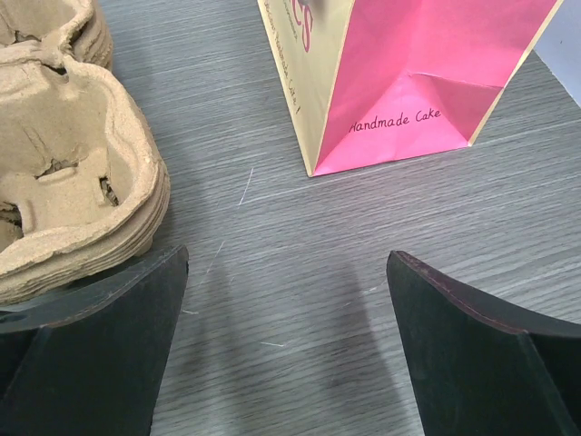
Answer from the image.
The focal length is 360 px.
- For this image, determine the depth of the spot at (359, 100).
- 17.5 centimetres.
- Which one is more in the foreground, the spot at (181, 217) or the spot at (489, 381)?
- The spot at (489, 381).
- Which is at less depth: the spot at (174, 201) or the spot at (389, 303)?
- The spot at (389, 303).
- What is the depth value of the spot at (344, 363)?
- 17.3 centimetres.
